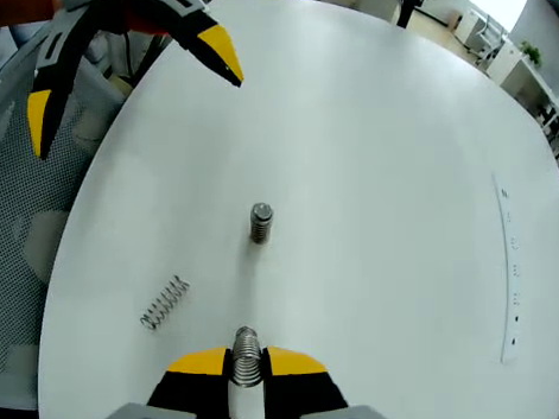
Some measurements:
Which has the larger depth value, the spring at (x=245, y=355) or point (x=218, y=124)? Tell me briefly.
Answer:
Point (x=218, y=124) is more distant.
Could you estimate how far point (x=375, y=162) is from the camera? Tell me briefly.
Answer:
Looks like 26.9 centimetres.
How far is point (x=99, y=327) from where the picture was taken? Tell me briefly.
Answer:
I'd estimate 16.6 centimetres.
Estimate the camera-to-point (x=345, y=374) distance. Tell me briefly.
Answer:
Around 17.9 centimetres.
